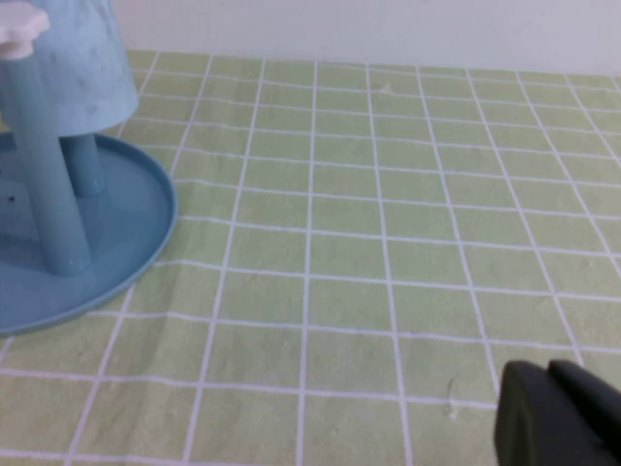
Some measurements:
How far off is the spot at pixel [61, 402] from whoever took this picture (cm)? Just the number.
26.9
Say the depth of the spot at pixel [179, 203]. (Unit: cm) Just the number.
38.2
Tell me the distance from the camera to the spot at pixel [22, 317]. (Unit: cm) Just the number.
30.0
